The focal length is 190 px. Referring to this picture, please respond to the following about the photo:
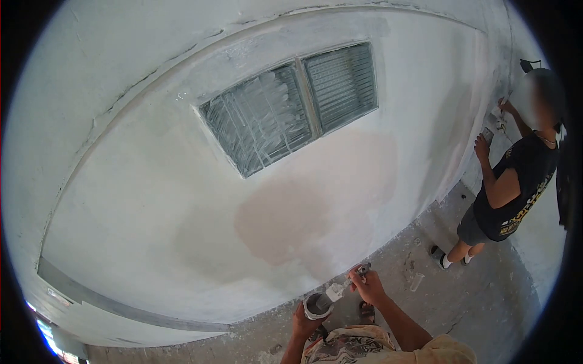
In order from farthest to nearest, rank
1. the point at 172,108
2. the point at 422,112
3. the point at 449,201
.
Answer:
the point at 449,201 → the point at 422,112 → the point at 172,108

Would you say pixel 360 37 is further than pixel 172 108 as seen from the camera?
Yes

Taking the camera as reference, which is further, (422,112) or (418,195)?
(418,195)

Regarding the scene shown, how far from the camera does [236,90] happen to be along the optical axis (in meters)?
0.269

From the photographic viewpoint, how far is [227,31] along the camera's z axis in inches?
5.44

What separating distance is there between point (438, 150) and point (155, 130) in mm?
1180

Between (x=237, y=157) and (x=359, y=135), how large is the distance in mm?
313

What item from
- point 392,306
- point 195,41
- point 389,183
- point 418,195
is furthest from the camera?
point 418,195

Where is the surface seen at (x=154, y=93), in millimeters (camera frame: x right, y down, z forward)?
(-209, -141, 214)

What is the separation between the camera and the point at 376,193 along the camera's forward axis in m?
0.739

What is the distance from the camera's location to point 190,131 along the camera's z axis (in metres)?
0.285

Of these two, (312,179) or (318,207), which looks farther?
(318,207)

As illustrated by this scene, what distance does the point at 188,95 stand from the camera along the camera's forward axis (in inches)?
9.58

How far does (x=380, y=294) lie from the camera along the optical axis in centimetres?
40.5

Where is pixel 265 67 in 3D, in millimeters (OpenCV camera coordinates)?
(-35, -189, 262)

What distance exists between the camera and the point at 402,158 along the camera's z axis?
0.656 metres

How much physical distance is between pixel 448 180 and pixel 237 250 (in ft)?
5.472

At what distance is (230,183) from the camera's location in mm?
391

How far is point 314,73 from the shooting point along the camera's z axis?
311 mm

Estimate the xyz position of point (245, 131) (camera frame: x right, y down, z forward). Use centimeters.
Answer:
(-7.5, -9.3, 32.4)

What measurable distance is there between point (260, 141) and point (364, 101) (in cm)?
26.4

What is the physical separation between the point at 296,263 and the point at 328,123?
663mm

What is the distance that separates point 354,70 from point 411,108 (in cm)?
31.6
